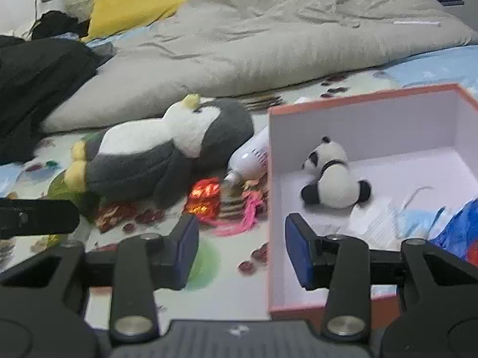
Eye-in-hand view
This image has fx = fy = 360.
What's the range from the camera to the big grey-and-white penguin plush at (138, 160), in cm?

roughly 53.7 cm

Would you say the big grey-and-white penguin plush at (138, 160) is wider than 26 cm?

no

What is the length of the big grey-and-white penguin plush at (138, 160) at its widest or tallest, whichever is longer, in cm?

roughly 30.4 cm

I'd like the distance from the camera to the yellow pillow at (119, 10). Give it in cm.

roughly 177.8 cm

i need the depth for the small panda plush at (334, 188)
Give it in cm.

roughly 47.0 cm

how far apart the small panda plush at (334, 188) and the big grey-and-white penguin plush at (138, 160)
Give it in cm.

roughly 28.9 cm

